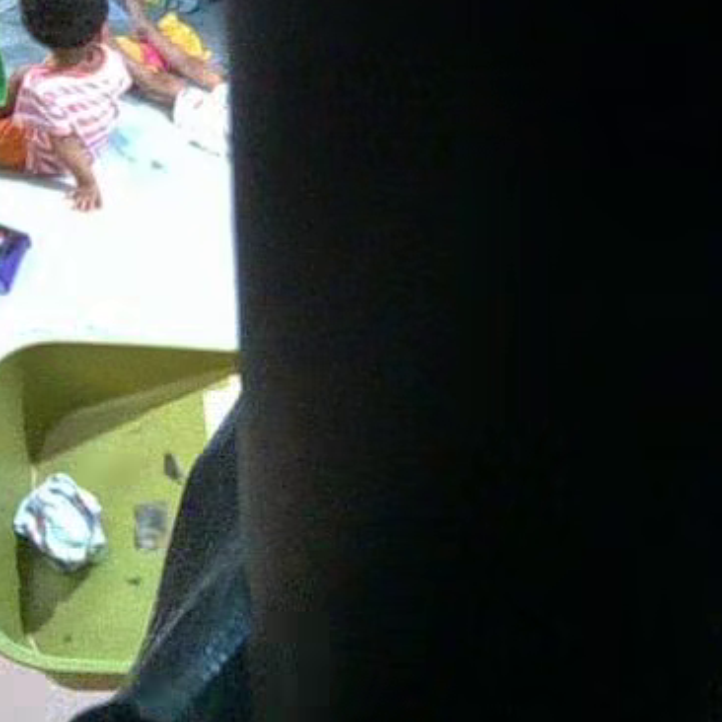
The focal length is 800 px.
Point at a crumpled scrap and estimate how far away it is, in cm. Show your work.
Position in the image: (60, 517)
Edges: (30, 493), (101, 553)
Size in pixels = √((101 - 30)² + (553 - 493)²) = 93 px
Physical size ≈ 6.2 cm
Depth = focal length × physical size / size in pixels = 800 × 6.2 / 93 = 53.3 cm
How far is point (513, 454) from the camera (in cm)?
6.4
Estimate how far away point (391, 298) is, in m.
0.06
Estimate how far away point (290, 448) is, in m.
0.07
